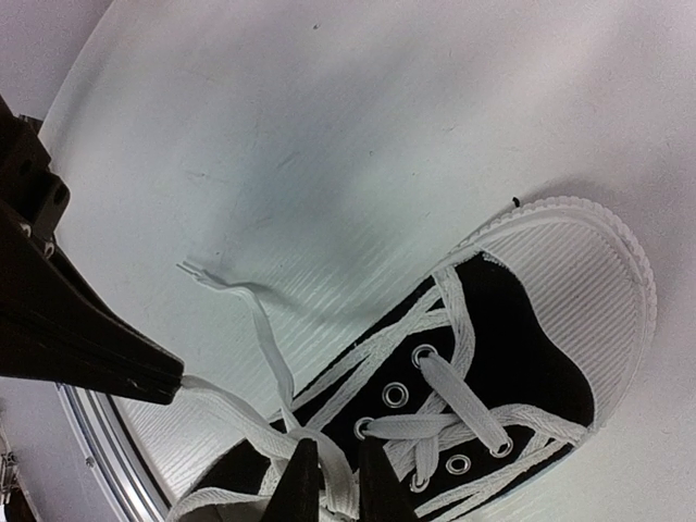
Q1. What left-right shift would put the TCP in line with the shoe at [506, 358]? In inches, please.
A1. 2.0in right

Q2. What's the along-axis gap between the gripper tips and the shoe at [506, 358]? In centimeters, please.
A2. About 2.5cm

